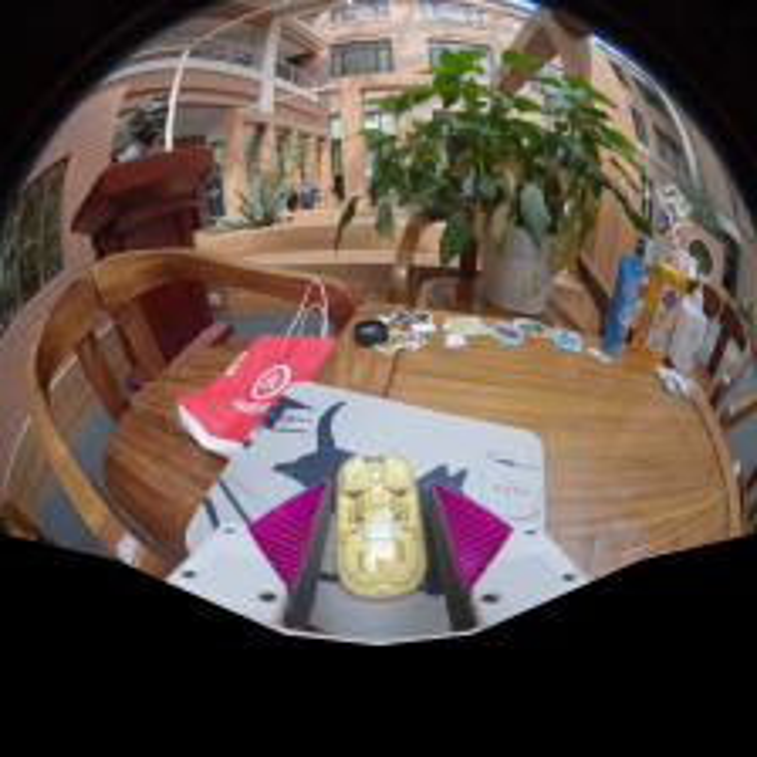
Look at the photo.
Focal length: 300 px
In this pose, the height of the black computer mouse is 2.0 centimeters.
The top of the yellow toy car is 2.0 centimeters above the table.
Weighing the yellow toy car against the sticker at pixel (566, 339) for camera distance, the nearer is the yellow toy car.
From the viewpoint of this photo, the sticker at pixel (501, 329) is 40.7 centimeters away.
